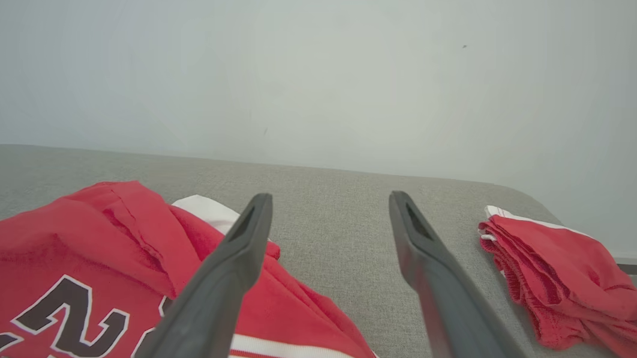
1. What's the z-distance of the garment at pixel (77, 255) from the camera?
It's about 23.3cm away.
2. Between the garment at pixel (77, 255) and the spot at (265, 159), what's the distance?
It comes to 46.3cm.
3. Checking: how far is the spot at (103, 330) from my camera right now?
About 20.1cm.
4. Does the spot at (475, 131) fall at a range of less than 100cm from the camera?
Yes
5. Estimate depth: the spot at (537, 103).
Roughly 56.3cm from the viewpoint.
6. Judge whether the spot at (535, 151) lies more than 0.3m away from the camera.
Yes
